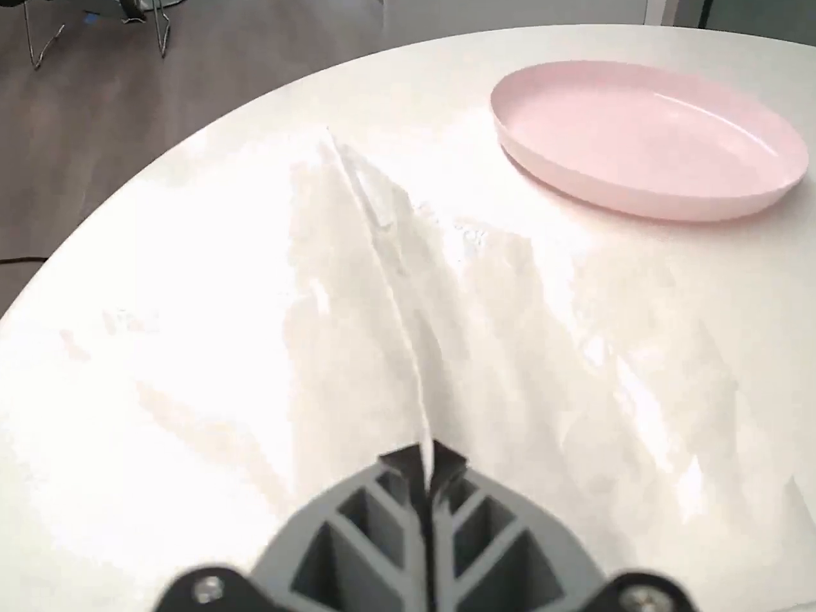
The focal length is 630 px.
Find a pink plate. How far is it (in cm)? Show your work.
Location: (623, 137)
Opposite edges: (492, 108), (803, 175)
Apparent size = √((803 − 492)² + (175 − 108)²) = 318 px
Actual size ≈ 18.0 cm
Distance = focal length × actual size / apparent size = 630 × 18.0 / 318 = 35.7 cm
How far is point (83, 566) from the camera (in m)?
0.16
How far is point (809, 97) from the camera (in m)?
0.46
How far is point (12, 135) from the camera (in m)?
2.04
